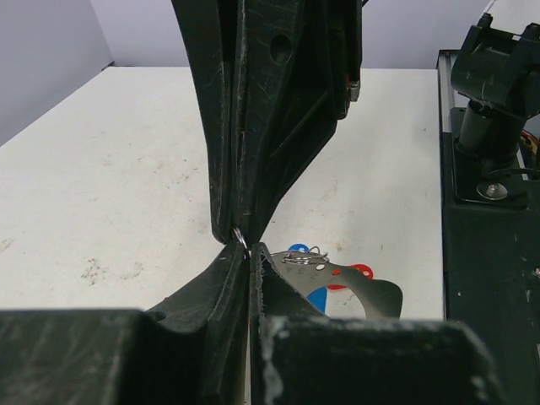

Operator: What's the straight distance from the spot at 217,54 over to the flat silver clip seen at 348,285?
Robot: Roughly 260 millimeters.
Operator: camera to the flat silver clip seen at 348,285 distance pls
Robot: Roughly 340 millimeters.
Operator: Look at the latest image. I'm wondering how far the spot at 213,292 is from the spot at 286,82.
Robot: Roughly 80 millimeters.
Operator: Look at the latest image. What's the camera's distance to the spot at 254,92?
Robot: Roughly 135 millimeters.
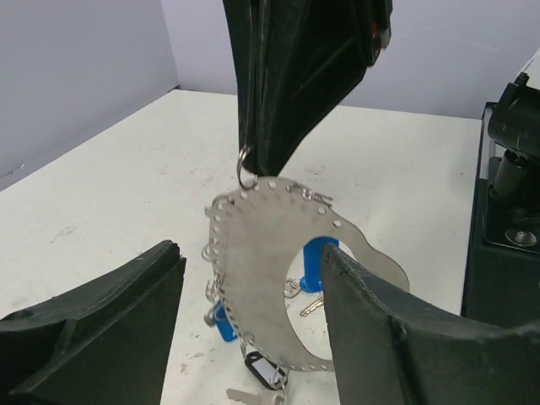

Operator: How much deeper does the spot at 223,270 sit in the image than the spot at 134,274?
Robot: Roughly 95 millimeters.
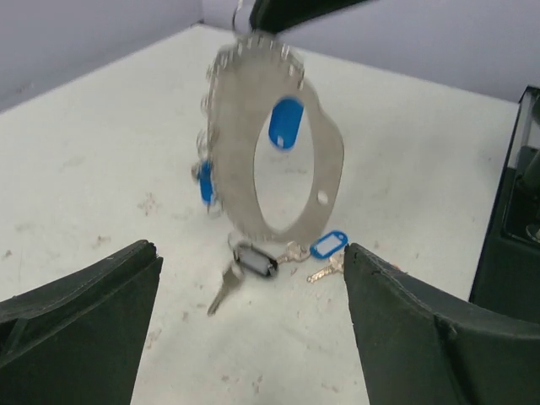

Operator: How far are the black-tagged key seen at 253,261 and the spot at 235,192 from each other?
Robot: Roughly 90 millimeters.
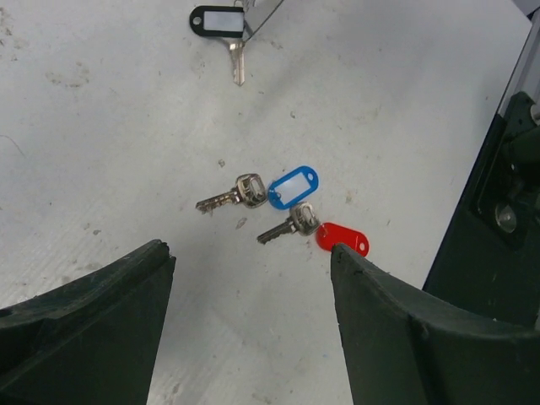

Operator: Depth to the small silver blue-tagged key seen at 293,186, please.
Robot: Roughly 277 millimeters.
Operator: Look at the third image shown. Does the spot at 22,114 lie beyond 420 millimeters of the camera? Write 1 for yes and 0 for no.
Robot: 1
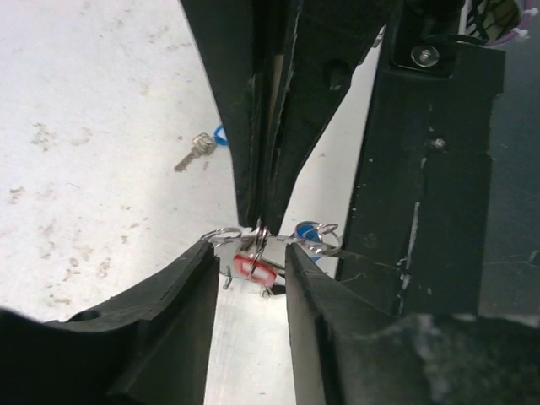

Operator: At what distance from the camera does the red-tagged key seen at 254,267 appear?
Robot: Roughly 166 millimeters.
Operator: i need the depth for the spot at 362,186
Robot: Roughly 381 millimeters.
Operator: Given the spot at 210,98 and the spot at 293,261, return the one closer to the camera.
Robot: The spot at 293,261.
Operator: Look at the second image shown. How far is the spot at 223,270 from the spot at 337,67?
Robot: Roughly 119 millimeters.
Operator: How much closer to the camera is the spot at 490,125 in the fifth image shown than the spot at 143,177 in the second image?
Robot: 201 millimeters.
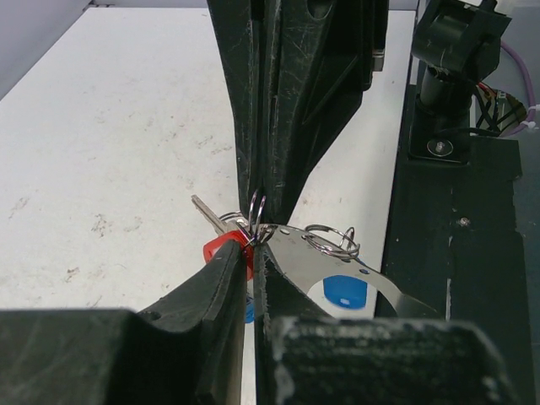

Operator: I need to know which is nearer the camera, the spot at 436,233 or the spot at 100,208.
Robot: The spot at 436,233.
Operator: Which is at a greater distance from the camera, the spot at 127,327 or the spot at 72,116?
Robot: The spot at 72,116.
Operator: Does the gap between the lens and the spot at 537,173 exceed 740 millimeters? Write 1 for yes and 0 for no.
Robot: 0
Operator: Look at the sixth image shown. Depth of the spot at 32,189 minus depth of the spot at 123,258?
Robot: Roughly 86 millimeters.
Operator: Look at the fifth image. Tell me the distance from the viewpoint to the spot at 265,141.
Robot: Roughly 128 millimeters.
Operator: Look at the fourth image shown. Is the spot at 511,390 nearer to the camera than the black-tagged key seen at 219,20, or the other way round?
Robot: The spot at 511,390.
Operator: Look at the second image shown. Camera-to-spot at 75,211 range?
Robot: Roughly 537 millimeters.
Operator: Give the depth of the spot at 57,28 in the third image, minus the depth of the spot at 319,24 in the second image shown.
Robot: 471 millimeters.
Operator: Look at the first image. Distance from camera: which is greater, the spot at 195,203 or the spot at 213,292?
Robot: The spot at 195,203.
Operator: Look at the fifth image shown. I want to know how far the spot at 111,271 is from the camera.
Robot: Roughly 361 millimeters.
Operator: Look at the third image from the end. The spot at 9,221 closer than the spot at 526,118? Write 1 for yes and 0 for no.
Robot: 1
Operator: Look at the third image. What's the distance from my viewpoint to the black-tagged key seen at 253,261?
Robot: Roughly 359 millimeters.
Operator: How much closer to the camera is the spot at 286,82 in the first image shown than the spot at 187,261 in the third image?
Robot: 240 millimeters.
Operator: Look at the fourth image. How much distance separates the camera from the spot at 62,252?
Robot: Roughly 203 millimeters.
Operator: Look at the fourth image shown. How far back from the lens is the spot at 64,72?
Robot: Roughly 229 millimeters.
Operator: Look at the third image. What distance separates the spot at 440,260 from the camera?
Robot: Roughly 382 millimeters.
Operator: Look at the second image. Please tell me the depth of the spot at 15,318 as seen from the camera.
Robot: Roughly 69 millimeters.
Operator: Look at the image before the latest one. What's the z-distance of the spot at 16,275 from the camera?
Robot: Roughly 362 millimeters.
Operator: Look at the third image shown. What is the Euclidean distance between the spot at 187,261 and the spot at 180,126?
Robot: Roughly 258 millimeters.
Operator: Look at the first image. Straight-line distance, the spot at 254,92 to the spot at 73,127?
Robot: Roughly 615 millimeters.
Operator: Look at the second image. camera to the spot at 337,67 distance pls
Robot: Roughly 181 millimeters.
